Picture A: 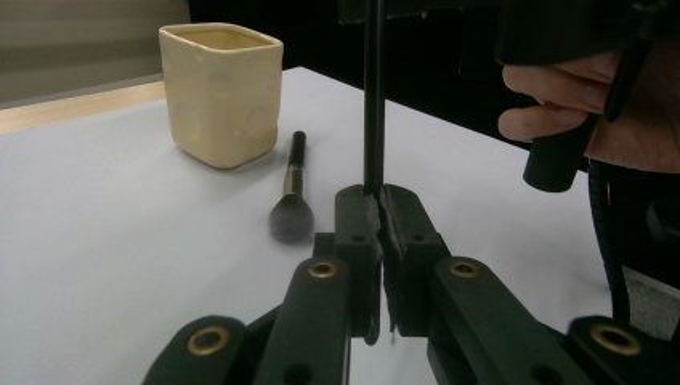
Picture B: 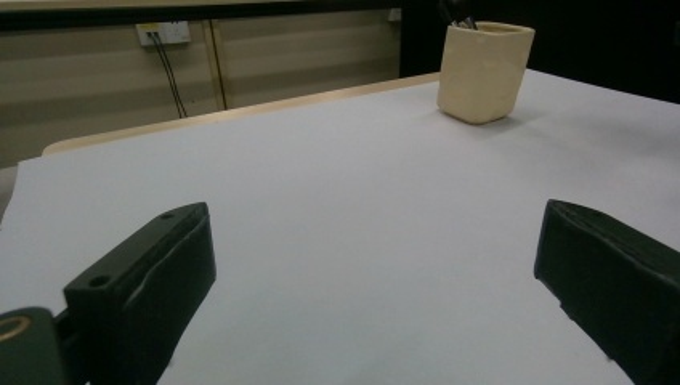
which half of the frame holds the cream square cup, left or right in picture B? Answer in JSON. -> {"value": "right"}
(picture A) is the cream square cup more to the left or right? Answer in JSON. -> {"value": "left"}
